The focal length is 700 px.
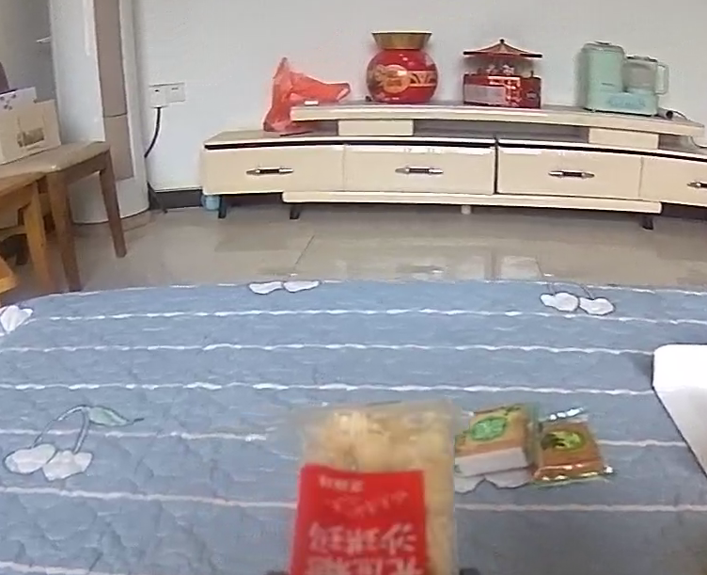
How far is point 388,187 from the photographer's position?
2.77m

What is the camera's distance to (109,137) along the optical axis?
9.280ft

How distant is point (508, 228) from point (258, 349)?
2303 millimetres

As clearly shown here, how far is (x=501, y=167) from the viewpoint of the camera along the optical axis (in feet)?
8.82

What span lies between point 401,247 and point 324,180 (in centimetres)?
48.8

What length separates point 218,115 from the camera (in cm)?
301.3

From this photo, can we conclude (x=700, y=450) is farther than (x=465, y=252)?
No

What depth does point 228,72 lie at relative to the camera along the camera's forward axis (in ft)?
9.68

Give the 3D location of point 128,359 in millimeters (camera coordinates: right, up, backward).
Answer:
(-180, -53, -549)

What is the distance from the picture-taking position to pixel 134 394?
0.49 m

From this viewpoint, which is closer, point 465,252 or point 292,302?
point 292,302

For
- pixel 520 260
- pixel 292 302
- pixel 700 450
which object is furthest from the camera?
pixel 520 260

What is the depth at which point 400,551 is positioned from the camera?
12.0 centimetres

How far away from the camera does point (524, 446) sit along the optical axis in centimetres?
37.1

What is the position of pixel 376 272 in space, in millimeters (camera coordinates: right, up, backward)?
(73, 49, -2283)

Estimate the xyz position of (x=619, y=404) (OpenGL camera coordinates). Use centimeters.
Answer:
(18.1, -7.5, -45.5)

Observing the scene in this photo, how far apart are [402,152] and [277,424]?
2.36m

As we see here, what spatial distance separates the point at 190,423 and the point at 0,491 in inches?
5.24

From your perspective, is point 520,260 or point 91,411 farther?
point 520,260

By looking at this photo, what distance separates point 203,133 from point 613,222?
5.827 ft

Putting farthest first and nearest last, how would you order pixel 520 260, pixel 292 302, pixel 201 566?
pixel 520 260 → pixel 292 302 → pixel 201 566

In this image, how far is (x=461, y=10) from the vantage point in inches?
107.98

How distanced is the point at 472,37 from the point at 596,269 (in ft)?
3.72
